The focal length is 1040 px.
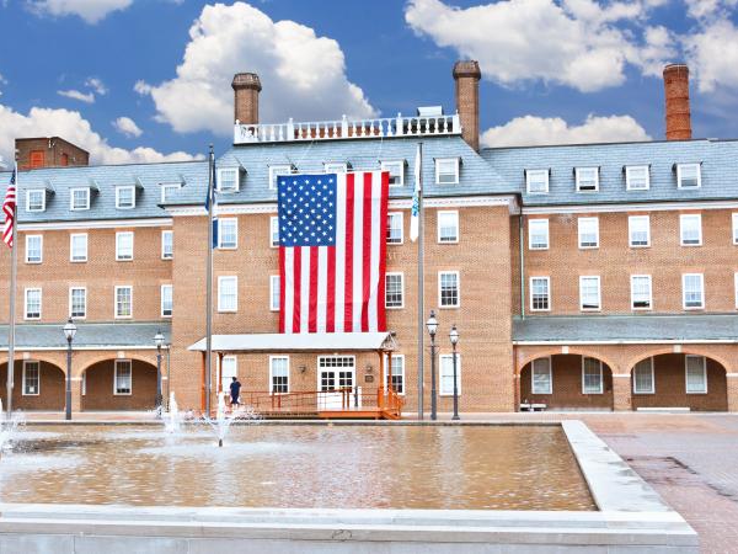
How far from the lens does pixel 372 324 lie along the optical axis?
43.0 m

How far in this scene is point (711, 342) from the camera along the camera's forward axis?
42.3 metres

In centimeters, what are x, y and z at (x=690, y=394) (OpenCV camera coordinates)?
(1388, 507, 4508)

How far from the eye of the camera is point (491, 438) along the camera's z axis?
82.3 ft

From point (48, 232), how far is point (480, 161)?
21.4 metres

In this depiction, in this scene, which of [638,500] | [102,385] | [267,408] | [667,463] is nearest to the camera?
[638,500]

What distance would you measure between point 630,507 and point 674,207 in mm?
37163

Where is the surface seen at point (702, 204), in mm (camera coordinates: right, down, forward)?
(14520, -3130, 45435)

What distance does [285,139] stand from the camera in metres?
48.1

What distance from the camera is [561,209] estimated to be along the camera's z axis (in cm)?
4668

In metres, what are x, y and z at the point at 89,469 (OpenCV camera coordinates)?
(-4.86, 3.35, 17.98)

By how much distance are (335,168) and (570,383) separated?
14065mm

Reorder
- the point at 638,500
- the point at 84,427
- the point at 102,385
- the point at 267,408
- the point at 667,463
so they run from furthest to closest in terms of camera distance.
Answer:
1. the point at 102,385
2. the point at 267,408
3. the point at 84,427
4. the point at 667,463
5. the point at 638,500

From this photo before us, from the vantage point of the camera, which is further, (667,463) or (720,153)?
(720,153)

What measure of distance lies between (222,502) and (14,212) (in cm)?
2778

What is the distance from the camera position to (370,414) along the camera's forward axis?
119 ft

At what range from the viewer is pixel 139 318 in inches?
1947

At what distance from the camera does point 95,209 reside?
5060 centimetres

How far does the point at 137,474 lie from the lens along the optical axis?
55.9 ft

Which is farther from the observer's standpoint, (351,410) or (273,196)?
(273,196)

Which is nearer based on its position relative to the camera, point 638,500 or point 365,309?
point 638,500

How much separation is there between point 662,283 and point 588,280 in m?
3.17

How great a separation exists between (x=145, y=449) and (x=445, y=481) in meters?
8.90
